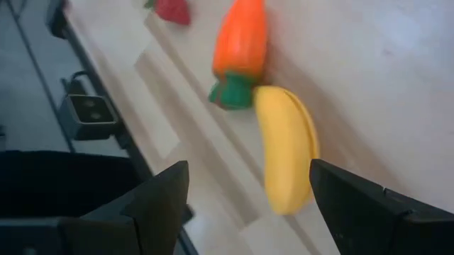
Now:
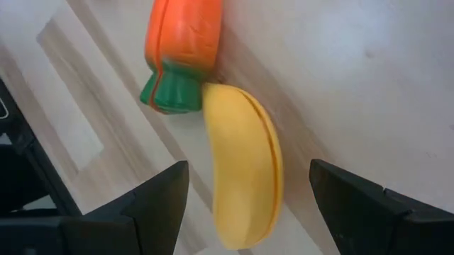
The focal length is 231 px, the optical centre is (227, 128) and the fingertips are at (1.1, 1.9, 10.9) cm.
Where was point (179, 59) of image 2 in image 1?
[236, 70]
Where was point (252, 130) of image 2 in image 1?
[293, 123]
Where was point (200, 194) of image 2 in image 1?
[254, 174]
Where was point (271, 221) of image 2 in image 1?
[308, 192]
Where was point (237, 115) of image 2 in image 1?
[281, 110]
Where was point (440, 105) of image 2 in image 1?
out of view
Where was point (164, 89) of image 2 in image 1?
[226, 93]
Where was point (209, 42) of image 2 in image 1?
[258, 57]
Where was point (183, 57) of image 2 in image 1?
[239, 69]
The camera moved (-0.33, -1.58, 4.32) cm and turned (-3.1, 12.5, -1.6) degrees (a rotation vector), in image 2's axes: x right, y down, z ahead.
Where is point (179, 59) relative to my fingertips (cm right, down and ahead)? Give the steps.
Same point in image 1: (236, 70)
Lens distortion: small
With the camera's turn undone = (236, 70) rotated by (3.1, -12.5, 1.6) degrees = (187, 55)
Parallax in x = 187 - 179 = 8 px, too small to triangulate
Estimated depth ≈ 11.2 cm
Right of the camera = (x - centre x) * depth / focal length = (179 - 227) * 11.2 / 231 = -2.3 cm
Down from the camera = (y - centre y) * depth / focal length = (59 - 128) * 11.2 / 231 = -3.3 cm
From the fingertips = (right, down, depth) - fingertips = (-2.3, -3.3, 11.2) - (1.1, 1.9, 10.9) = (-3.4, -5.2, 0.3) cm
Between the fingers? no
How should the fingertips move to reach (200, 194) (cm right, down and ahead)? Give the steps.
Same point in image 1: (254, 174)
Lens distortion: small
With the camera's turn undone = (254, 174) rotated by (3.1, -12.5, 1.6) degrees = (202, 161)
Parallax in y = 161 - 194 = -33 px
Pixels from centre = 161 - 128 = 33 px
Depth = (focal length * move down - pixels from centre * move ahead) / parallax = (231 * (-1.58) - 33 * 4.32) / (-33) = (-364.98 - 142.56) / (-33) = -507.54 / (-33) = 15.4 cm
Right of the camera = (x - centre x) * depth / focal length = (200 - 227) * 15.4 / 231 = -1.8 cm
Down from the camera = (y - centre y) * depth / focal length = (194 - 128) * 15.4 / 231 = 4.4 cm
From the fingertips = (right, down, depth) - fingertips = (-1.8, 4.4, 15.4) - (1.1, 1.9, 10.9) = (-2.9, 2.5, 4.5) cm
Between the fingers? no
